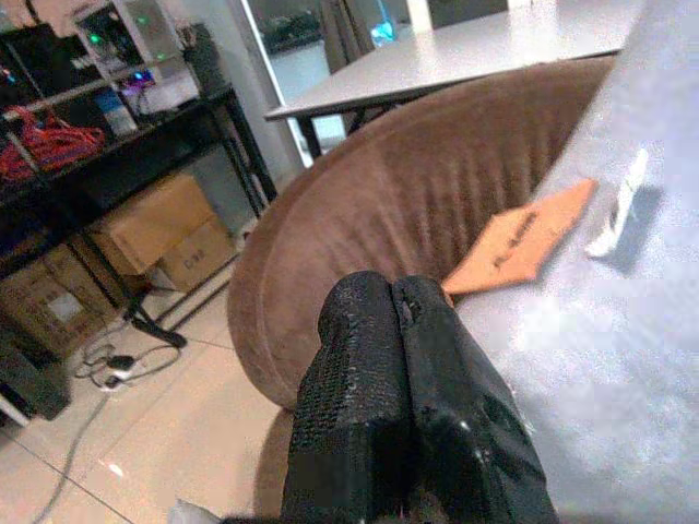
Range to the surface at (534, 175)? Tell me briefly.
The depth of the surface at (534, 175) is 23.4 inches.

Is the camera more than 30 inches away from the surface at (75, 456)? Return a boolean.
True

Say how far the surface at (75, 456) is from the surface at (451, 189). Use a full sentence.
From the surface at (75, 456) to the surface at (451, 189) it is 53.2 inches.

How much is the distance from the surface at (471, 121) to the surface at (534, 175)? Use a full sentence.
In the real scene, the surface at (471, 121) and the surface at (534, 175) are separated by 4.6 inches, point to point.

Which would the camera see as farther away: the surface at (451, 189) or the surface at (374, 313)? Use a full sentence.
Of the surface at (451, 189) and the surface at (374, 313), the more distant from the viewpoint is the surface at (451, 189).

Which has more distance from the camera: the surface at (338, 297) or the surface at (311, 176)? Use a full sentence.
Of the surface at (311, 176) and the surface at (338, 297), the more distant from the viewpoint is the surface at (311, 176).

